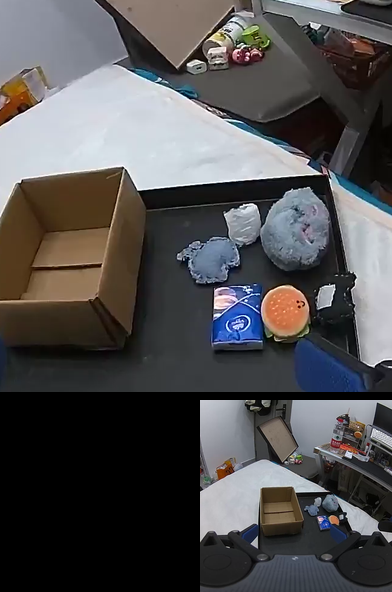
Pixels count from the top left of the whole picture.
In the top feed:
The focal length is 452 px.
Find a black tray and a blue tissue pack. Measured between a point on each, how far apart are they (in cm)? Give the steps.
Black tray: at (173, 385), depth ≈ 43.2 cm
Blue tissue pack: at (237, 317), depth ≈ 44.4 cm
Offset in the image plane ≈ 9.3 cm
Depth offset = 44.4 − 43.2 = 1.2 cm
Total distance = √(offset in the image plane² + depth offset²) = √(9.3² + 1.2²) = 9.4 cm
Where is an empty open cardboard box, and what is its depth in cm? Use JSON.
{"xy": [64, 267], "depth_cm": 57.4}
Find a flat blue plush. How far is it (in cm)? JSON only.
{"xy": [211, 258], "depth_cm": 51.7}
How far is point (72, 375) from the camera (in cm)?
46.7
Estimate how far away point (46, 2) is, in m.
1.69
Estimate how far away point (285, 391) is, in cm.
39.5
